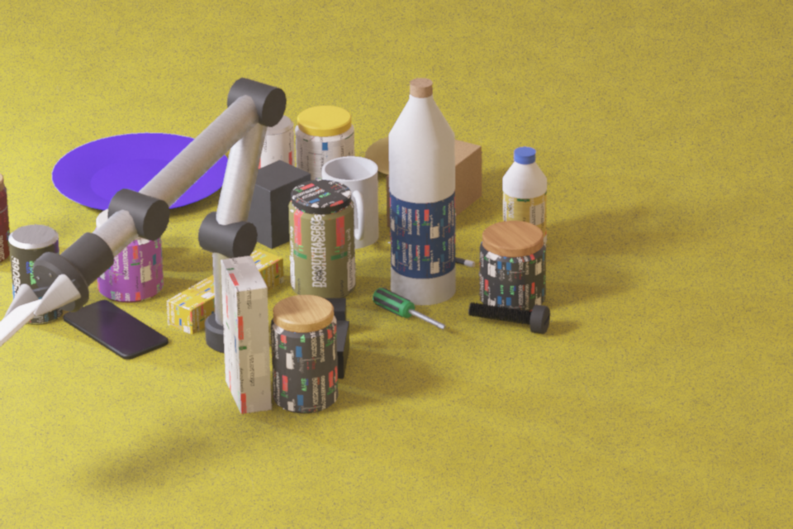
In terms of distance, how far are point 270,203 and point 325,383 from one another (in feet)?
1.51

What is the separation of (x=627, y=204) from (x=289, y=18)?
0.84m

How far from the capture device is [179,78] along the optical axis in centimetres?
527.9

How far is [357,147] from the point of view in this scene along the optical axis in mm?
5055

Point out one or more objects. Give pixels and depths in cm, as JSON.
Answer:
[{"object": "box", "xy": [246, 334], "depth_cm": 431.5}]

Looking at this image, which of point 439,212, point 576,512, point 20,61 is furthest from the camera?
point 20,61

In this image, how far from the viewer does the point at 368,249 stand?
476.6 centimetres

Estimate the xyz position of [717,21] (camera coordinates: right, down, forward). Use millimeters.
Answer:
(513, -387, 5445)

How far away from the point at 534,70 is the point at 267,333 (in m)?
1.11

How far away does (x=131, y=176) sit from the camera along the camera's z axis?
4970mm

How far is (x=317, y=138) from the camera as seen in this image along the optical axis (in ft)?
15.99

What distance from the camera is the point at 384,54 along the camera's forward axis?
535.2 cm

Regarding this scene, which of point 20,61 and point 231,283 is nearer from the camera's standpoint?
point 231,283

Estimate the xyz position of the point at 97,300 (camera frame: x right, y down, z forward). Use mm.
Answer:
(-407, 49, 4643)

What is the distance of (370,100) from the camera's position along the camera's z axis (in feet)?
17.06

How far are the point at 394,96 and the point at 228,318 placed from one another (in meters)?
0.93

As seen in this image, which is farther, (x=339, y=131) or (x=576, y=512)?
(x=339, y=131)

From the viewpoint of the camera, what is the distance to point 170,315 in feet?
14.98
